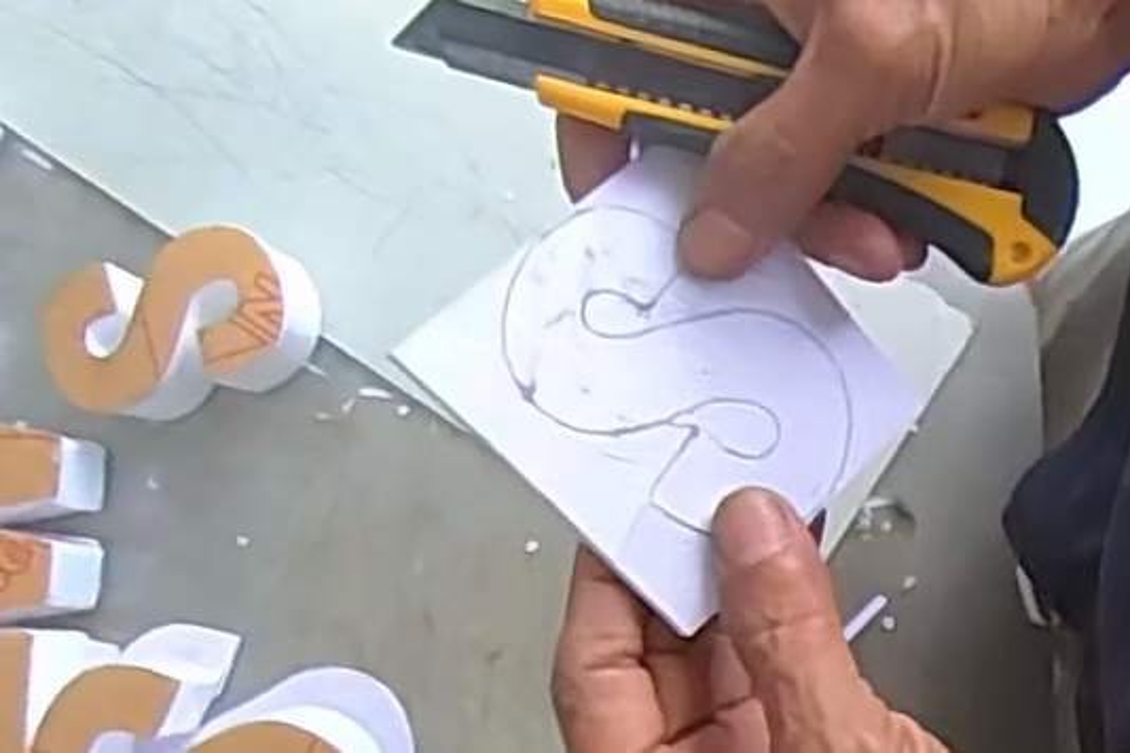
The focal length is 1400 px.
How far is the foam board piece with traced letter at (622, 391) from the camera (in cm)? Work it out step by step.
Opposite edges: (533, 240), (808, 519)
Real span ≈ 9.0 cm
Apparent span = sqrt((808 - 533)^2 + (519 - 240)^2) = 392 px
Distance = focal length * real span / apparent span = 1400 * 9.0 / 392 = 32.1 cm
